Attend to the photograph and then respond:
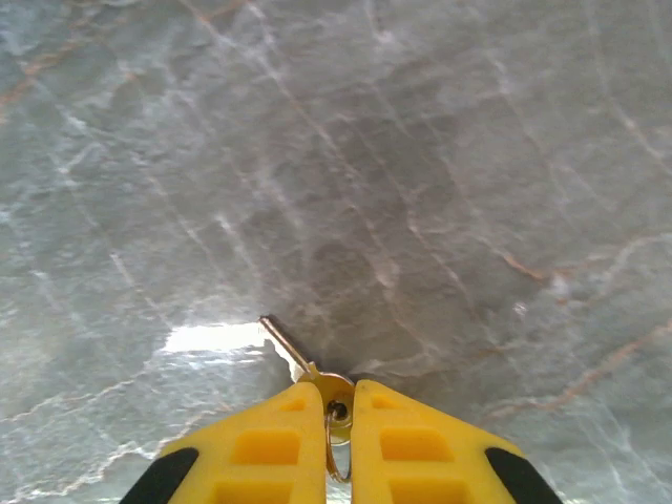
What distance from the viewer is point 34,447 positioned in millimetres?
106

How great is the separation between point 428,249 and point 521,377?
1.41 inches

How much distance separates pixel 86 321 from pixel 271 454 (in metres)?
0.056

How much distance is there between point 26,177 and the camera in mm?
89

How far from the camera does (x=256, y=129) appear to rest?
82mm

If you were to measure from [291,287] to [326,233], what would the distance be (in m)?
0.014

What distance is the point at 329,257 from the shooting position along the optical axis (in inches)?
3.42

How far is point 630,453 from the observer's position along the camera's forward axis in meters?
0.092

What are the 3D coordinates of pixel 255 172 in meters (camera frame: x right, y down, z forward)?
(-0.017, -0.016, 0.084)

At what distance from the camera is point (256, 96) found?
0.264 feet

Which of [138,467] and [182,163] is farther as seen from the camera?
[138,467]

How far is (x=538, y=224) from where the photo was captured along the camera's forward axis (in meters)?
0.081

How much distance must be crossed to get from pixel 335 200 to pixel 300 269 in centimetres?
1.7

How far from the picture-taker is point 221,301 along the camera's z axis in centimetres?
9.2

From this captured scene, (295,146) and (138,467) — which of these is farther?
(138,467)

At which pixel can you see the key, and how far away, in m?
(289, 349), 0.092 m

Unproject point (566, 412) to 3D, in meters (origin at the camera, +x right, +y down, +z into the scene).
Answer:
(0.050, 0.036, 0.091)

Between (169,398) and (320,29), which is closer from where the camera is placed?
(320,29)
